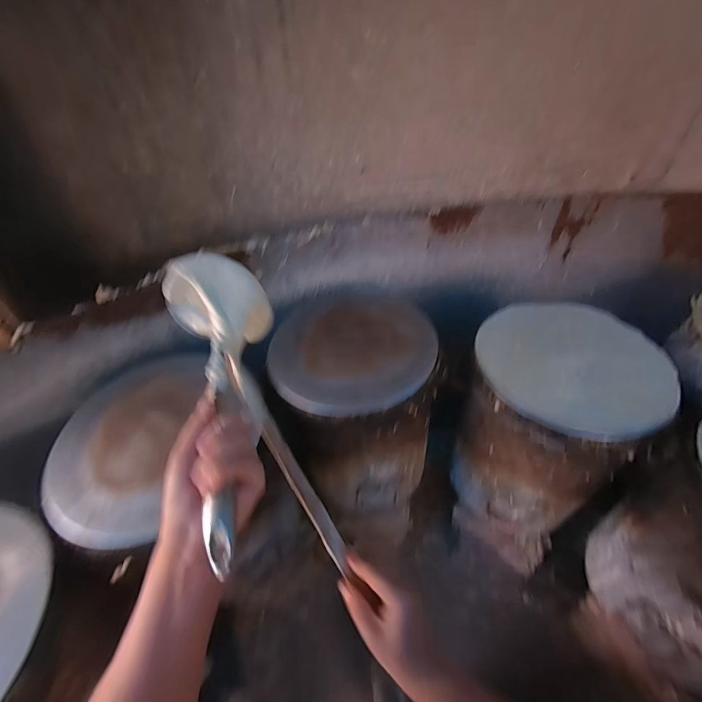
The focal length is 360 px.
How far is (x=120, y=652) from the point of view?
0.259 metres

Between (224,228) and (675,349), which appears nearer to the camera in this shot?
(675,349)

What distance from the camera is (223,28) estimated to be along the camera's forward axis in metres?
0.786

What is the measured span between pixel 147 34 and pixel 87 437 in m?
0.874

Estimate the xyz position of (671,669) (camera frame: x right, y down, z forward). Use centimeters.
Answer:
(66.5, 66.2, 74.9)

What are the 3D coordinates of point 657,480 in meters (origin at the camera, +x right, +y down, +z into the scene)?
(0.597, 0.253, 0.703)

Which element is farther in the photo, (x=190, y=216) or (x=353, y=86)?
(x=190, y=216)

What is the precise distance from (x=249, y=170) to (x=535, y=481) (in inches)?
41.13

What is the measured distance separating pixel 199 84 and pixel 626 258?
4.155 feet

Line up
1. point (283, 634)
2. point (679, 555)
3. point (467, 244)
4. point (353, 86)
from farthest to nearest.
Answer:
1. point (283, 634)
2. point (467, 244)
3. point (353, 86)
4. point (679, 555)

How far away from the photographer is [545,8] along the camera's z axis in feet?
2.424

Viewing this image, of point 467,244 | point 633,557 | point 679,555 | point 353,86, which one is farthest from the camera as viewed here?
point 467,244

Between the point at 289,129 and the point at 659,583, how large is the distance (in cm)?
127.4

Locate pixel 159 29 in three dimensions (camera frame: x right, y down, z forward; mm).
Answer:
(-421, -708, 793)

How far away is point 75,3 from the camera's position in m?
0.762

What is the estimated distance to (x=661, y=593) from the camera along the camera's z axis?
2.272 ft

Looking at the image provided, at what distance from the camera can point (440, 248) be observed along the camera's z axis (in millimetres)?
1046

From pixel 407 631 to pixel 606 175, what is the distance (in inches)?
58.29

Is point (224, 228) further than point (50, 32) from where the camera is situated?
Yes

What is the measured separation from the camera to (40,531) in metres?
0.570

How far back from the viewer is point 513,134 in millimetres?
907

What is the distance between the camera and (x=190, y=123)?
35.75 inches

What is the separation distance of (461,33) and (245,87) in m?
0.500
